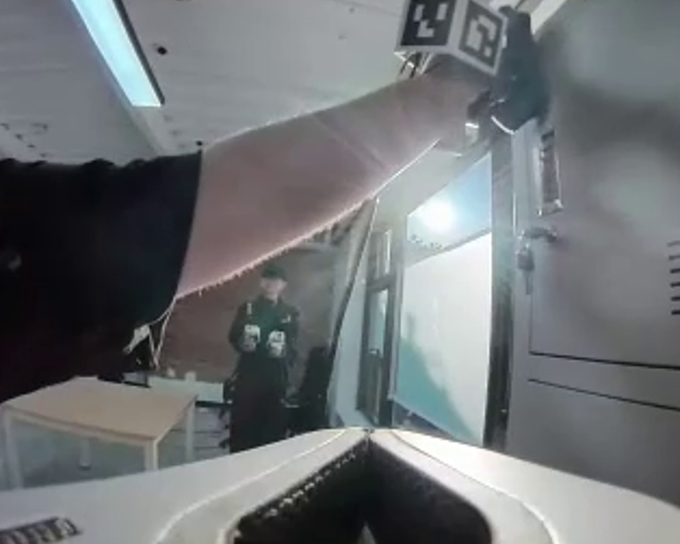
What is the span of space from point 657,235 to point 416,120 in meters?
0.237

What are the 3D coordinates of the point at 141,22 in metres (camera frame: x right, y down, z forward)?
(-1.128, -1.371, 1.441)

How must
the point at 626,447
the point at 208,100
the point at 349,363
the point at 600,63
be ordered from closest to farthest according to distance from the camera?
the point at 626,447 → the point at 600,63 → the point at 208,100 → the point at 349,363

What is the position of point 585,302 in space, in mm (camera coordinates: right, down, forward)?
(245, 30, 274)

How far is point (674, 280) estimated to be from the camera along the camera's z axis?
183mm

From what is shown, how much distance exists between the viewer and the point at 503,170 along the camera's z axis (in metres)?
1.492

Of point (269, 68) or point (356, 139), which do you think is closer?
point (356, 139)

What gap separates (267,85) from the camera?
197.9 cm

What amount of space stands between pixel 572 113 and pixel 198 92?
2.410 metres

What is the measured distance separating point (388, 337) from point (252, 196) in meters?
2.861

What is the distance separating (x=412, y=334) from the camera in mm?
2598

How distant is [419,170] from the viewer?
232.2cm

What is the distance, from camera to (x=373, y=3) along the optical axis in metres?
1.310

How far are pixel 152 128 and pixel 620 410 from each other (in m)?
2.896

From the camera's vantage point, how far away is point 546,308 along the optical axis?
0.326m

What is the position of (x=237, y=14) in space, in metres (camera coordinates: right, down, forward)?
(-0.557, -1.324, 1.424)

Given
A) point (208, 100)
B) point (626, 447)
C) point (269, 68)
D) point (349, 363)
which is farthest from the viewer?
point (349, 363)

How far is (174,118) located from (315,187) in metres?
2.731

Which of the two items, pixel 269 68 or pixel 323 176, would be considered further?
pixel 269 68

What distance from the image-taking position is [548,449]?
0.936 ft

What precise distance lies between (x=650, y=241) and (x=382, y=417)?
301.2 cm

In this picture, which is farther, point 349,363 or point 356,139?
point 349,363

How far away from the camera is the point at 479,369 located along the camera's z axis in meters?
1.612
